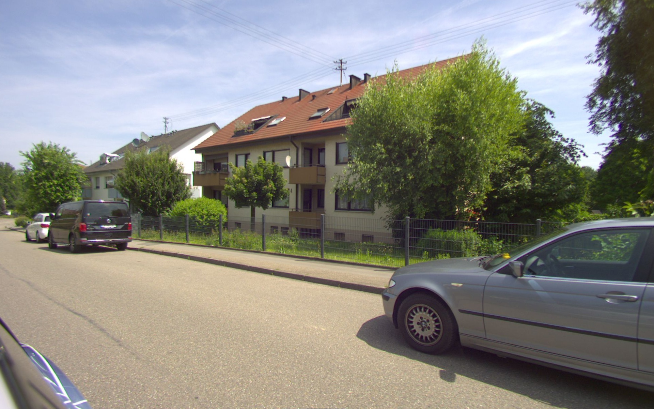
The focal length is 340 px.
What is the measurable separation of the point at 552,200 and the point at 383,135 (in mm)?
5982

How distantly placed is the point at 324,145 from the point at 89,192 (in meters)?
35.0

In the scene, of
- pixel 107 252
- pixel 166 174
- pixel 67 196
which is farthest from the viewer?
pixel 67 196

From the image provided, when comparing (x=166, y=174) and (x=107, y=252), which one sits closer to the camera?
(x=107, y=252)

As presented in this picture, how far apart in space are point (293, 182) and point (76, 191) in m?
30.3

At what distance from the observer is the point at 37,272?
8.42m

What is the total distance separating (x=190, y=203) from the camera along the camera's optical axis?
2098 centimetres

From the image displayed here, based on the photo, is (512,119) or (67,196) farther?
(67,196)

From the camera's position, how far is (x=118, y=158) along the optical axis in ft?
137

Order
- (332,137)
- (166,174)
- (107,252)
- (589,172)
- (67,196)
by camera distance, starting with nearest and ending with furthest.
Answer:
(589,172), (107,252), (332,137), (166,174), (67,196)

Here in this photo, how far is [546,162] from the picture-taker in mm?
11882

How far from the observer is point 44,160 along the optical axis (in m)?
36.4

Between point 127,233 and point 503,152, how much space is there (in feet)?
46.8

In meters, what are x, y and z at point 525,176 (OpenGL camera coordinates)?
(6.29, 0.81, -10.49)

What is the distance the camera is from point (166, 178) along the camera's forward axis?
22791 millimetres

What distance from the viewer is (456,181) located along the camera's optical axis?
1178 centimetres

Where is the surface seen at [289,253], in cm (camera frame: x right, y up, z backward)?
(-101, -152, -1057)

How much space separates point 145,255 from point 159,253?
1.44 ft

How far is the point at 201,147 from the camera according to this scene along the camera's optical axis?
28610mm

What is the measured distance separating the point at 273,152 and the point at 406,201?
12998 millimetres

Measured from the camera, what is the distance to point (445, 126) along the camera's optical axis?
1125cm

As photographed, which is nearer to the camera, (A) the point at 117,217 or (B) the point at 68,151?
(A) the point at 117,217

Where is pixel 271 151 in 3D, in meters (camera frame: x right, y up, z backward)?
(-3.47, 3.52, -23.64)
